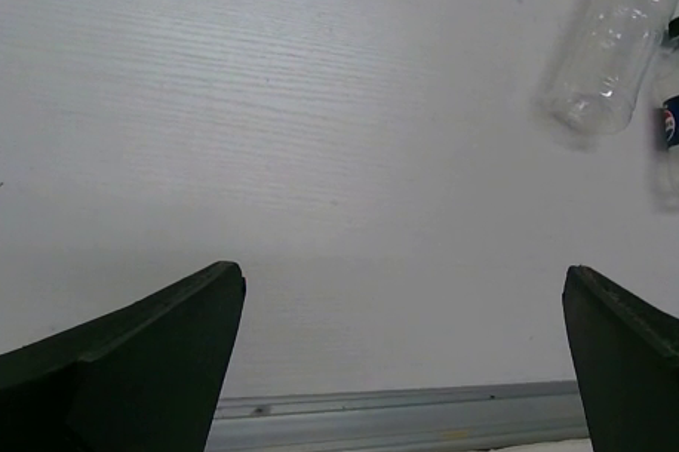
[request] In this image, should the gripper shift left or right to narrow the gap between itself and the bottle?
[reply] right
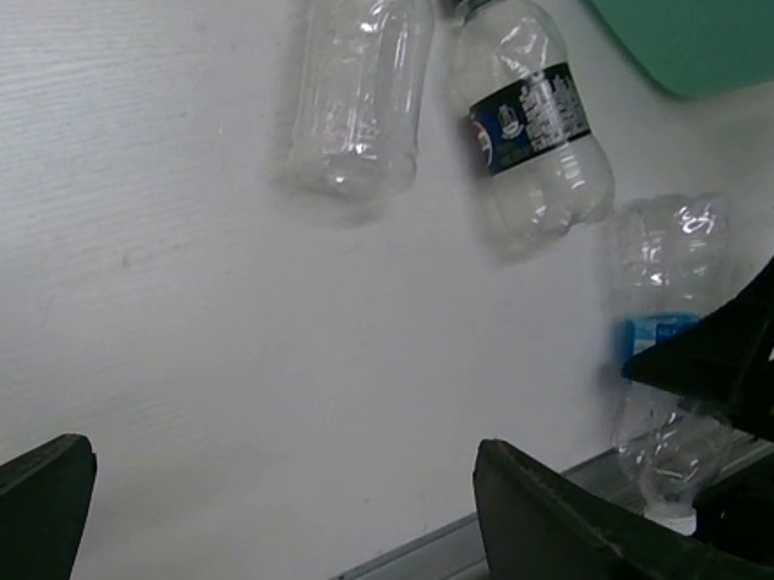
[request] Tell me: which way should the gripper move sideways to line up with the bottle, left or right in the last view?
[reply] right
